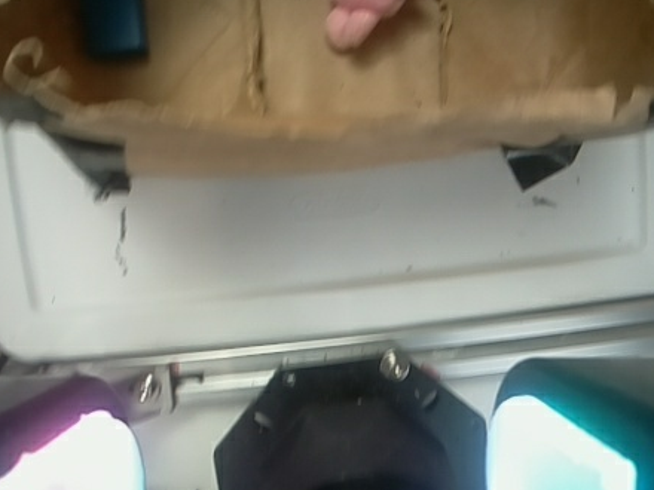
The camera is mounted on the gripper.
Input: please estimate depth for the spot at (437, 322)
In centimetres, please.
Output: 27.8 cm.
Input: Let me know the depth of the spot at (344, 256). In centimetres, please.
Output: 27.2 cm.
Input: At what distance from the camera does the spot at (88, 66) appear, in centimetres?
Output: 24.9 cm.
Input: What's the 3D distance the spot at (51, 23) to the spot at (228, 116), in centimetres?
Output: 10.1 cm.
